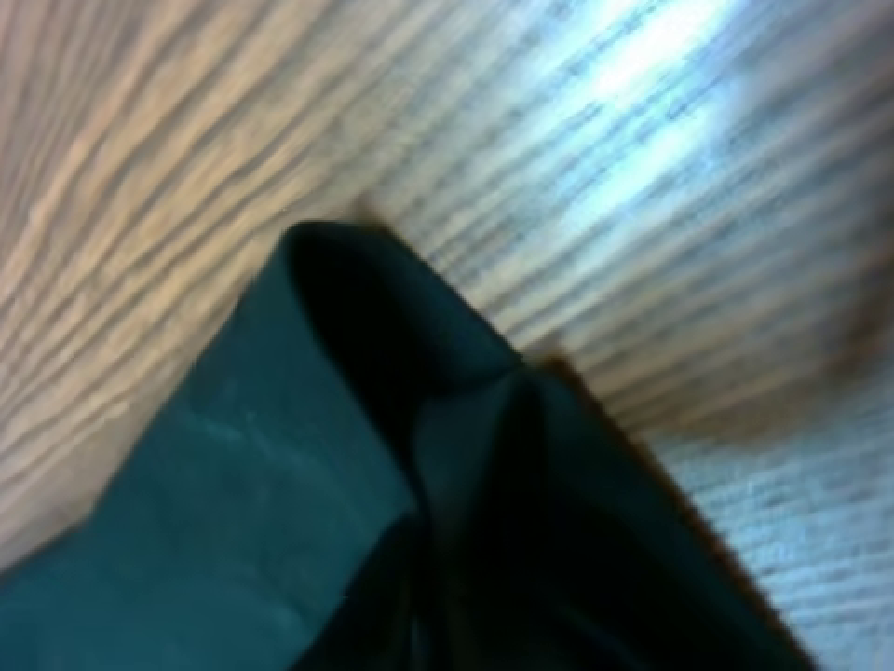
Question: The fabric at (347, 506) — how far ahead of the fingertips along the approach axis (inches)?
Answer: 1.3 in.

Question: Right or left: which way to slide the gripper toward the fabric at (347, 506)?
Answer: I'm going with left.

